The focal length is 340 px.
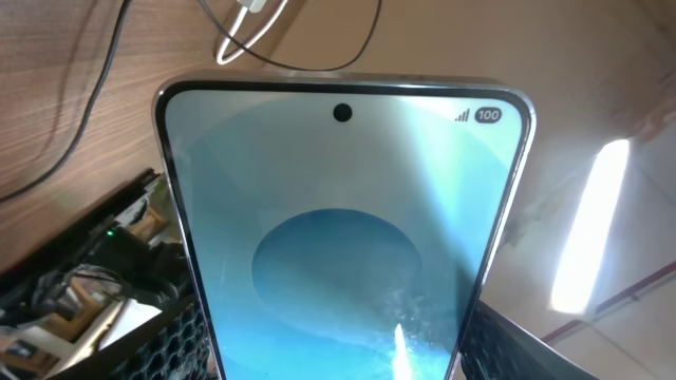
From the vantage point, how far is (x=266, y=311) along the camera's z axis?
0.085 meters

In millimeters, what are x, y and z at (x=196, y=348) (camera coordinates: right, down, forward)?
(-37, 41, 88)

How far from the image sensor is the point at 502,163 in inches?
2.66

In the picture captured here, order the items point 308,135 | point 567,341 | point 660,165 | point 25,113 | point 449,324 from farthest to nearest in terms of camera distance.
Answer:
point 567,341, point 660,165, point 25,113, point 449,324, point 308,135

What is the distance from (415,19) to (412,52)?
0.067 meters

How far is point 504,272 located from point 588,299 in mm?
424

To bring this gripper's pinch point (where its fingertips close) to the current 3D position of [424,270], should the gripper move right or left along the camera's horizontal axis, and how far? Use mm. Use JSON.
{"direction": "right", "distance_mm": 21}

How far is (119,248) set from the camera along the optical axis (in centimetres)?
46.2

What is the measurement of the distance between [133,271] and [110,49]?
0.325m

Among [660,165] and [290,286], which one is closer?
[290,286]

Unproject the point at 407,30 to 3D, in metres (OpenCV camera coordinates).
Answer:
(0.151, -0.355, 0.749)

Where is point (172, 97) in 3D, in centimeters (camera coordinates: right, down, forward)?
(-3.0, -1.7, 6.2)

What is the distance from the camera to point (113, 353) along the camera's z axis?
6.1 cm

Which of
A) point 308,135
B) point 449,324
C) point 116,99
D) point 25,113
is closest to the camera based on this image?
point 308,135

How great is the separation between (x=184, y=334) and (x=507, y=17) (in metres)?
0.842

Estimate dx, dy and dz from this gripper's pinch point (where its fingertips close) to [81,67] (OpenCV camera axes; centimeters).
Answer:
(-18.5, -12.4, 15.0)

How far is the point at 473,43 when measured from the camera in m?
0.744

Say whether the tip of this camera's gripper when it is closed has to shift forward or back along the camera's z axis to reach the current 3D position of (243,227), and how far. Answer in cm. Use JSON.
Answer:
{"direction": "back", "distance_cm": 2.1}

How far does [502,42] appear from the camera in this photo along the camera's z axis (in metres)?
0.735

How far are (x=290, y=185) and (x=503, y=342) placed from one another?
5.6 centimetres

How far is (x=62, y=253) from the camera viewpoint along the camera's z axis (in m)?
0.409

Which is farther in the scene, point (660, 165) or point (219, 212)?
point (660, 165)

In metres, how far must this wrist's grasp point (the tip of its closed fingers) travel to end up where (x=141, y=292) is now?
0.457

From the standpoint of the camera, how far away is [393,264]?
3.10 inches

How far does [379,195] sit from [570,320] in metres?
2.550

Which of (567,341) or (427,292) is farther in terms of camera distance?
(567,341)

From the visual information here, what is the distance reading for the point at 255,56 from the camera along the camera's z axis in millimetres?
686
